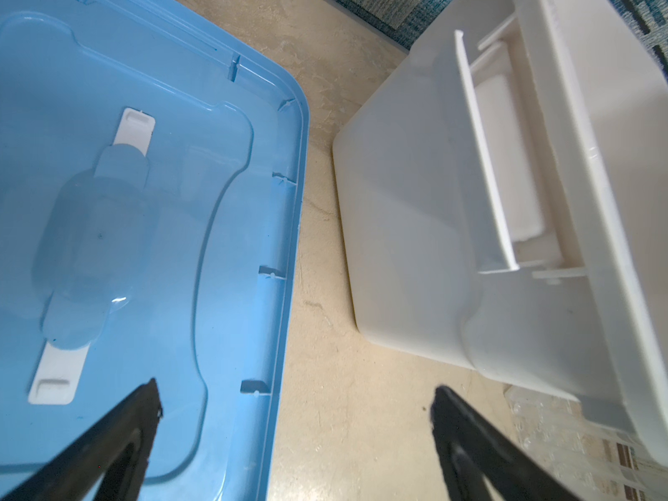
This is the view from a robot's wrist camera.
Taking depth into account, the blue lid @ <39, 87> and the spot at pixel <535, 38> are 25.2 cm apart.
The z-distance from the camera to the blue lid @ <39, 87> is 13.9 cm.
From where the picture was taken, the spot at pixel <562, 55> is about 11.8 cm away.
